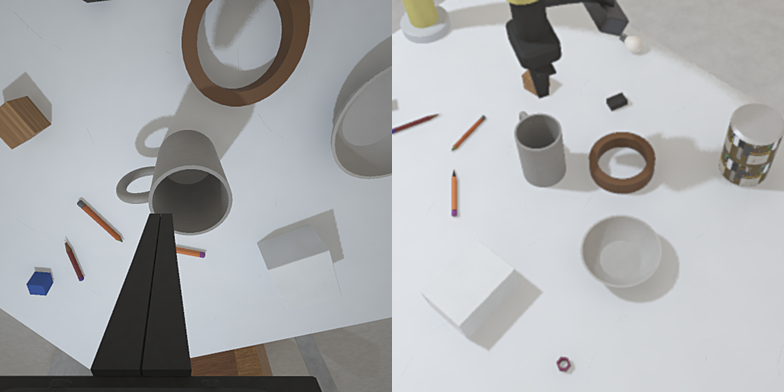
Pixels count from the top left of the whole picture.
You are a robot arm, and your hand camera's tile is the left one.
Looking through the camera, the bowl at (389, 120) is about 252 millimeters away.
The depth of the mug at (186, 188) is 267 millimeters.
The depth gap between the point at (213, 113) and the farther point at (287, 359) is 2066 millimeters.
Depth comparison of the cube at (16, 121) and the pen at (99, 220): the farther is the pen.
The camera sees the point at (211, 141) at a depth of 252 millimeters.
